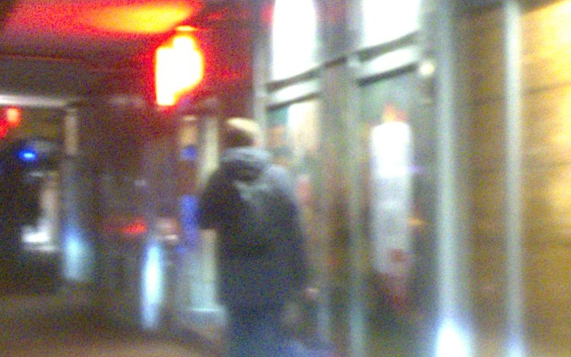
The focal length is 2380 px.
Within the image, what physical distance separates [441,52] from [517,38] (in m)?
1.26

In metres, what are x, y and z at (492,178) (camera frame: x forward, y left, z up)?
(12.95, -1.12, 0.00)

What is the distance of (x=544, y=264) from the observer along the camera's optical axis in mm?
11886

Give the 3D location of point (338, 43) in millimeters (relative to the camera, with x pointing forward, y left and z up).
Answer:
(17270, -387, 969)

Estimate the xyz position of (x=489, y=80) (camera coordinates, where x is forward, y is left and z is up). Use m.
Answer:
(12.81, -1.10, 0.52)

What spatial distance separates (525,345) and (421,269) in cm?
243

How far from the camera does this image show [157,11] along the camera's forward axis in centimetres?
2345

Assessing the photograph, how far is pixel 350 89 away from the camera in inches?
658

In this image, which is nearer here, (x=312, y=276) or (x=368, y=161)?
(x=312, y=276)

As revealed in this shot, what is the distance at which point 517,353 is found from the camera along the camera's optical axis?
12.1 meters

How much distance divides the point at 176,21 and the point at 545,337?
13.0m

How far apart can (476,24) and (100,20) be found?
11.9 metres

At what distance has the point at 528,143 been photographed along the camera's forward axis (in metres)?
11.9

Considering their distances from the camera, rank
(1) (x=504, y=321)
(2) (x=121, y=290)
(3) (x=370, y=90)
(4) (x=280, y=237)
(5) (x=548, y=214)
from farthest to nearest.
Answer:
(2) (x=121, y=290)
(3) (x=370, y=90)
(4) (x=280, y=237)
(1) (x=504, y=321)
(5) (x=548, y=214)

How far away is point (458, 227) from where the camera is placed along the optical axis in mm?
13100

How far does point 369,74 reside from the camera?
16057mm

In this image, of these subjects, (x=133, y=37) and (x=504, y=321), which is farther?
(x=133, y=37)

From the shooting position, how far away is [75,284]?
43.3 metres

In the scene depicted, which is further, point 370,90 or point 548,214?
point 370,90

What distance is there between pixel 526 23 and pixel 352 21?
191 inches

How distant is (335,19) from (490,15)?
14.4 ft

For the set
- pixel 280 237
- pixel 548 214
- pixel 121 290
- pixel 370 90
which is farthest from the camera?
pixel 121 290

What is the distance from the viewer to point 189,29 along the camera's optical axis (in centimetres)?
2520
